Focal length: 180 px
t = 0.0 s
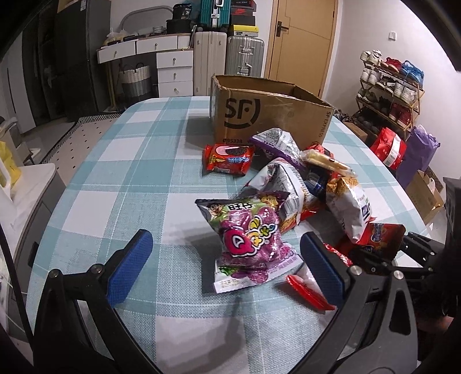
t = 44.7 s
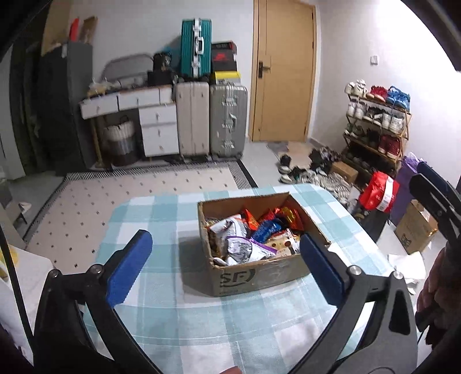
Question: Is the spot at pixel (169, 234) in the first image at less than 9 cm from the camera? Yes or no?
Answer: no

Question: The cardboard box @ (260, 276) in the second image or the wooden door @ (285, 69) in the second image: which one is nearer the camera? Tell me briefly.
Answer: Should be the cardboard box.

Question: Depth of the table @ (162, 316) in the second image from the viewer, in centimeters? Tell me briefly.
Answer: Depth: 28 cm.

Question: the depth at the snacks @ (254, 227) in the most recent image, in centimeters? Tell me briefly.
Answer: Approximately 39 cm.

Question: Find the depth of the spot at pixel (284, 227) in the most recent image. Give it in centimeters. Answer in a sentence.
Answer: It's roughly 41 cm from the lens.

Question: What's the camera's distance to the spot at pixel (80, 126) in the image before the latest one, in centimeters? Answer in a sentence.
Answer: Its depth is about 157 cm.

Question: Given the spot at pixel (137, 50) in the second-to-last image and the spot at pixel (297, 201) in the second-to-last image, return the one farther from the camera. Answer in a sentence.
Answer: The spot at pixel (137, 50) in the second-to-last image is the farther one.

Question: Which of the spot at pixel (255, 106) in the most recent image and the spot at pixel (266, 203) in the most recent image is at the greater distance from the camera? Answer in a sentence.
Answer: That's the spot at pixel (255, 106) in the most recent image.

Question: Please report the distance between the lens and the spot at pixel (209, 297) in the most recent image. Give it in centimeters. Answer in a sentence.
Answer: Its depth is about 34 cm.

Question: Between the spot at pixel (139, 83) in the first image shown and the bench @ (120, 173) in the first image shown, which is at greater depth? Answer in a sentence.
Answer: The spot at pixel (139, 83) in the first image shown is further away.

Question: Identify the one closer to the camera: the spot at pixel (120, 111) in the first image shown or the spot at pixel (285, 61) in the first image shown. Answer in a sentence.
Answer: That's the spot at pixel (120, 111) in the first image shown.

